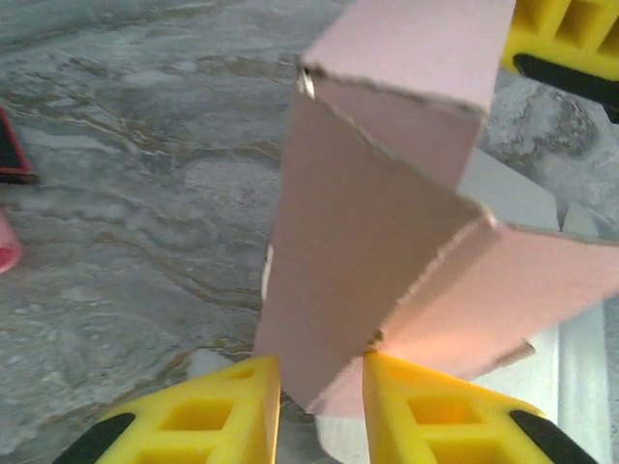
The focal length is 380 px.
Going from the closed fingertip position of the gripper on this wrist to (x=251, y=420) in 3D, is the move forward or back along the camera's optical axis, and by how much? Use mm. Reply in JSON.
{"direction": "back", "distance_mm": 31}

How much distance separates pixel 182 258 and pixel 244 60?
19.5cm

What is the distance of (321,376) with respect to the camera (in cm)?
11.5

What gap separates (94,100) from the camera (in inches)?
10.20

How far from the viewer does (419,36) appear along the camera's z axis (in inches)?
2.47

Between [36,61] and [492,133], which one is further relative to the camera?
[492,133]

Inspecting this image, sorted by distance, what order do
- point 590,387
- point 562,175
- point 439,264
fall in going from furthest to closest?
point 562,175 > point 590,387 > point 439,264

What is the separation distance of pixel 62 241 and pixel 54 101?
112 mm

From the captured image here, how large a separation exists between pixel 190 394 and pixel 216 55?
309 millimetres

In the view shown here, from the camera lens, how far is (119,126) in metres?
0.251

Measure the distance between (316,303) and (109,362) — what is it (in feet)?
0.432

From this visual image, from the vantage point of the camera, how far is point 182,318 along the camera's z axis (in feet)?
0.625

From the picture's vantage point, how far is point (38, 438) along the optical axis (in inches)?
5.97

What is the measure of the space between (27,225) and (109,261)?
0.160 feet

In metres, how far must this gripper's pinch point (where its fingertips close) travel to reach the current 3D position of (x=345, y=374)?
0.016

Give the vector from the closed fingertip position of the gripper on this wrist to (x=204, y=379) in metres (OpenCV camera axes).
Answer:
(-0.023, -0.005, -0.017)

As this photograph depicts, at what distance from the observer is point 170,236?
21.4 centimetres

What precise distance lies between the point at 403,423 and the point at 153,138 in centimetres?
24.5

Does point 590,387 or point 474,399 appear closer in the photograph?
point 474,399

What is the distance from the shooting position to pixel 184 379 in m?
0.175

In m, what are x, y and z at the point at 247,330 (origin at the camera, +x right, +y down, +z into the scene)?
(-0.034, 0.050, 0.194)

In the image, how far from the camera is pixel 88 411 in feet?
0.525

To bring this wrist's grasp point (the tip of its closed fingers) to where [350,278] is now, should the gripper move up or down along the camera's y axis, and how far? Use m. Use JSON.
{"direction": "up", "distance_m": 0.026}

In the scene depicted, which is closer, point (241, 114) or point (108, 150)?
point (108, 150)

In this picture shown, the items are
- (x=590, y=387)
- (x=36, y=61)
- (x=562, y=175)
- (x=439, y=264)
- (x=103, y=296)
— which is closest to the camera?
(x=439, y=264)

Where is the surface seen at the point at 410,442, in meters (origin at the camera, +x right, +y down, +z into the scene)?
(0.014, 0.031, 0.055)

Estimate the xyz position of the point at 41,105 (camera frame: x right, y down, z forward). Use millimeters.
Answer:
(-179, -83, 246)
